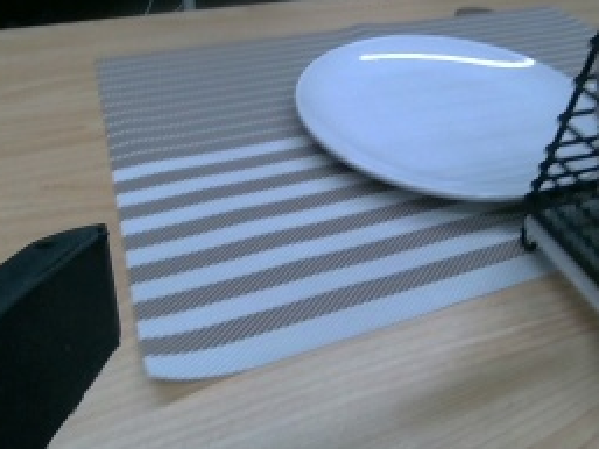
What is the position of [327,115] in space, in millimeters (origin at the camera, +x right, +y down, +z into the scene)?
(18, -71, 327)

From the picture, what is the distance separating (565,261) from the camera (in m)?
0.234

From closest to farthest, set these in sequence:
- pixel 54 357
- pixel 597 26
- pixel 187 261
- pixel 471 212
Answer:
pixel 54 357 → pixel 187 261 → pixel 471 212 → pixel 597 26

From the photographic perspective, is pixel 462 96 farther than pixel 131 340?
Yes

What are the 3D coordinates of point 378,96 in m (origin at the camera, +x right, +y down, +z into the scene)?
(0.056, -0.090, 0.354)

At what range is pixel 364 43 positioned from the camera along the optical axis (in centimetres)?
38.9

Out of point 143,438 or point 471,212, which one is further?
point 471,212

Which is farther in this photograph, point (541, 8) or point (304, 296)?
point (541, 8)

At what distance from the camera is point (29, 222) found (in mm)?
261

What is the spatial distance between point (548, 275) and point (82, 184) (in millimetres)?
250

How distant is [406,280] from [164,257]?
11.7 centimetres

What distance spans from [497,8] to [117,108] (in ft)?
1.276

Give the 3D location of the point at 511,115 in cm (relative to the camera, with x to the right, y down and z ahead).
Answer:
(14.6, -7.6, 34.4)

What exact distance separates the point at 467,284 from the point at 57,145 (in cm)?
25.0

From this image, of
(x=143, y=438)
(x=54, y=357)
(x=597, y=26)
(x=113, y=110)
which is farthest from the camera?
(x=597, y=26)

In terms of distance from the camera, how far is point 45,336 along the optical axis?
0.069 metres

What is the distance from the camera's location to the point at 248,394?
0.197 m

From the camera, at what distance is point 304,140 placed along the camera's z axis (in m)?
0.320

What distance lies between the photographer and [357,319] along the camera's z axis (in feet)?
0.731

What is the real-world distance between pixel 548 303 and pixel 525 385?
4.8 cm

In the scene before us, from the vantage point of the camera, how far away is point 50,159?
29.9 centimetres

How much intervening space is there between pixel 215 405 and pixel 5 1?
1988 mm

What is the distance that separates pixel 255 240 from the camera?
10.05 inches
